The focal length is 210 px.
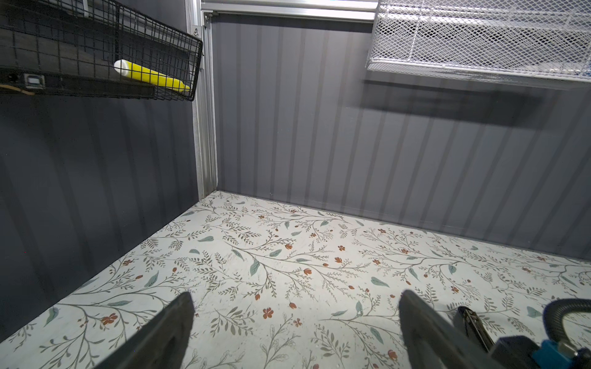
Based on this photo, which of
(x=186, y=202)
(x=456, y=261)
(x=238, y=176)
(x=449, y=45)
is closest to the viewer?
(x=449, y=45)

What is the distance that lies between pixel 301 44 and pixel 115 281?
0.590 m

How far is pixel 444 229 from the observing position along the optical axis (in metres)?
0.595

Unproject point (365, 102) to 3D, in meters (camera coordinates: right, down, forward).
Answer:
(0.178, -0.195, 0.531)

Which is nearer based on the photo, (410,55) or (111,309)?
(111,309)

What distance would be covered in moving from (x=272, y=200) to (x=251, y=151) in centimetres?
16.0

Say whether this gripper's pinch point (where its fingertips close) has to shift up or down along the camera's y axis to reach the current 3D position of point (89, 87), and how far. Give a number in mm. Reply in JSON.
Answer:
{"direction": "up", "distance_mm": 140}

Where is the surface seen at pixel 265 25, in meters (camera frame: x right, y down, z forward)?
(-0.076, -0.374, 0.519)

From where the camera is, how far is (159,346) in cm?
7.2

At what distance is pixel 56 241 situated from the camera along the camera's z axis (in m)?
0.320

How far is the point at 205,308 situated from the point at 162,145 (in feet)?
1.228

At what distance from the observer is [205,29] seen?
0.539 metres

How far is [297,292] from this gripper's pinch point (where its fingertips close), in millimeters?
276

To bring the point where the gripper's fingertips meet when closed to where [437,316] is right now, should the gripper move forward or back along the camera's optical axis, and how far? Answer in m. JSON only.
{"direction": "back", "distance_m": 0.018}

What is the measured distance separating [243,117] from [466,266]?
64.9cm

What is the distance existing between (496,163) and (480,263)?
238mm

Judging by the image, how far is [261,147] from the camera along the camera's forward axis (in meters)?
0.627

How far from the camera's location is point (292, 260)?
1.346 ft

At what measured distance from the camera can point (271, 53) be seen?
1.765 ft

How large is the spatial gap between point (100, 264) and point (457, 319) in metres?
0.623

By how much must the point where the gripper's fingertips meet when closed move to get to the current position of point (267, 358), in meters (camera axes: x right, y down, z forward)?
(-0.034, 0.149, 0.160)

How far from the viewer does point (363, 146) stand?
56.8 centimetres

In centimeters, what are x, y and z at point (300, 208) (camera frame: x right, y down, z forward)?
(1.4, 6.5, 60.1)

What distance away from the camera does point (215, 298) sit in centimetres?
32.0

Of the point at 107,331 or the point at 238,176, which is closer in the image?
the point at 107,331

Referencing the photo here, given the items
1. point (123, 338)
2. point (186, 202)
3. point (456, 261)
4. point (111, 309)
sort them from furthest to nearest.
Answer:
1. point (186, 202)
2. point (456, 261)
3. point (111, 309)
4. point (123, 338)
